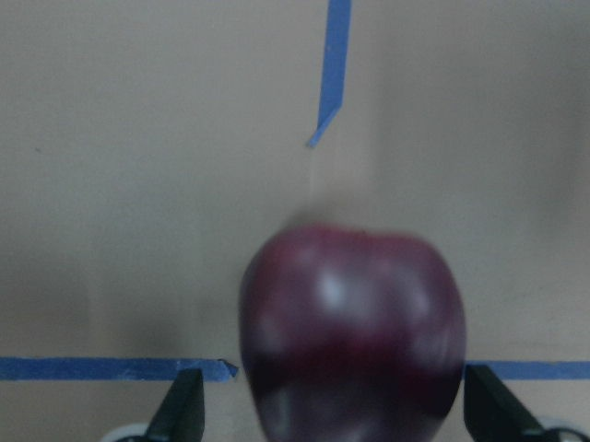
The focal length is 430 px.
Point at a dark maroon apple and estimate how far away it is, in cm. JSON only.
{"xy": [353, 319], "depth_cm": 14.7}
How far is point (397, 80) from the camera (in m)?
0.175
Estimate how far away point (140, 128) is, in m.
0.162
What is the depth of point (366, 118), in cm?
17.6
